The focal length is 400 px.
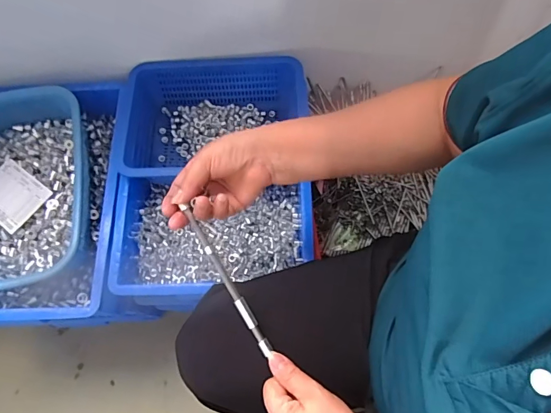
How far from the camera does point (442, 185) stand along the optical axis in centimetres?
24.3

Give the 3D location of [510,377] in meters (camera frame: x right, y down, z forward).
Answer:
(0.119, 0.087, 0.207)

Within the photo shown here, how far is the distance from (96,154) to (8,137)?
0.543 feet

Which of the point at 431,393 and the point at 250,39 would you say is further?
the point at 250,39

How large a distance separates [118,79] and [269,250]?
1.490ft

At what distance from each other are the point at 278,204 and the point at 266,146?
10.42 inches

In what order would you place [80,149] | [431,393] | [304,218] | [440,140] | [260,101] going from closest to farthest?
[431,393], [440,140], [304,218], [80,149], [260,101]

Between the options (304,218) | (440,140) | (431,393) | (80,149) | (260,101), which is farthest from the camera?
(260,101)

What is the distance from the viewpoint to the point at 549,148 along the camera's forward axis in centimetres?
20.0

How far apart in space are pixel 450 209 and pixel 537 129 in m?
0.062

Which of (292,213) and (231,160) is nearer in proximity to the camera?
(231,160)

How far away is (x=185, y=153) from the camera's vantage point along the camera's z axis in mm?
741

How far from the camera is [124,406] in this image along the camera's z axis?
2.685 feet

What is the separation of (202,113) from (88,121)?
0.224 meters

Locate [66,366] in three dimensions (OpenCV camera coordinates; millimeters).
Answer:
(-440, 337, 843)

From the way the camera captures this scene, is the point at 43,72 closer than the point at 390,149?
No

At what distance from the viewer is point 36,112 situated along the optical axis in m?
0.735

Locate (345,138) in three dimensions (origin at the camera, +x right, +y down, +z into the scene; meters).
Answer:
(0.072, -0.071, 0.413)

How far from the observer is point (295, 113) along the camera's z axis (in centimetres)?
78.2

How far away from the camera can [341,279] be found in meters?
0.486

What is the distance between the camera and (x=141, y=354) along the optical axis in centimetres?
86.0

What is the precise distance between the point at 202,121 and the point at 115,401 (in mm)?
595

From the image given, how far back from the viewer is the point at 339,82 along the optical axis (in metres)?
0.829
